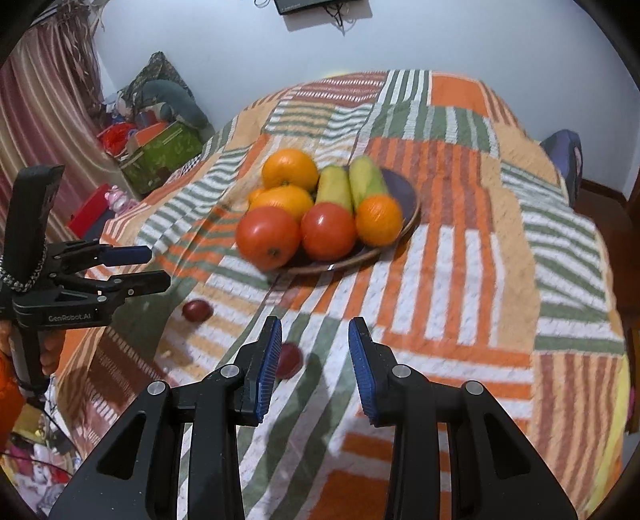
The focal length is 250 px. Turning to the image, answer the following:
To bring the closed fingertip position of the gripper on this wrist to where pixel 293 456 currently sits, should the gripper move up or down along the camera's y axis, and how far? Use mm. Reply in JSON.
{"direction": "down", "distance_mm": 77}

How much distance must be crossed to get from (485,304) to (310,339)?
12.9 centimetres

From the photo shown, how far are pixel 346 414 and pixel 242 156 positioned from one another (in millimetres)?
457

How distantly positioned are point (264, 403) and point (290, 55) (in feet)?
4.539

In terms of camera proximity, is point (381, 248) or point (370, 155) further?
point (370, 155)

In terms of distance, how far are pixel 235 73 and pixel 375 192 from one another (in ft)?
4.588

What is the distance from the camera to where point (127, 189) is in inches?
50.76

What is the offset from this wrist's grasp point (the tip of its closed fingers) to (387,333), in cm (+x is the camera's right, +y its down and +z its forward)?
(4.9, 0.9, 2.7)

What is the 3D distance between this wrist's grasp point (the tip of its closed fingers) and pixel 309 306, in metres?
0.061

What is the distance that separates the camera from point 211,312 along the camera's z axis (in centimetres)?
21.6

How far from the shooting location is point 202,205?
386 millimetres

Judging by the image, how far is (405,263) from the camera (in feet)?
0.592

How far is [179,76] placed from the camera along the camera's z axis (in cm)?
105.3

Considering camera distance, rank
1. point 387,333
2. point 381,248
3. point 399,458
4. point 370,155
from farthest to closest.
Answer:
1. point 370,155
2. point 381,248
3. point 387,333
4. point 399,458

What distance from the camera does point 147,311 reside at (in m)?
0.240

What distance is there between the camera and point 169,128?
46.18 inches

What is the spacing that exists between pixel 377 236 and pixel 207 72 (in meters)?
1.561

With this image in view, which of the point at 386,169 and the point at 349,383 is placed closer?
the point at 349,383

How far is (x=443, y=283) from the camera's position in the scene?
16.1 cm

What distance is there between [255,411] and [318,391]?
0.092 metres

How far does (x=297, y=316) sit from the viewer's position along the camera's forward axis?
0.613ft

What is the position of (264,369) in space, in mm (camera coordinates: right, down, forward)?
(-17, 36, 79)

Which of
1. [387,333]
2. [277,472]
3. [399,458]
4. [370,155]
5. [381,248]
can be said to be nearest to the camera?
[399,458]

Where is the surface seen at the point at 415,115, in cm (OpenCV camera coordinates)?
(16.5, -24.3, 32.4)

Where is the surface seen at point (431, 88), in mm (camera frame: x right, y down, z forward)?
(238, -357, 361)

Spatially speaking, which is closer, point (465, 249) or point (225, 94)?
point (465, 249)

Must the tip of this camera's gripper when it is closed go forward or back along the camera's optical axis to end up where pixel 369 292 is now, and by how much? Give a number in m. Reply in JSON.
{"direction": "forward", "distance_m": 0.048}
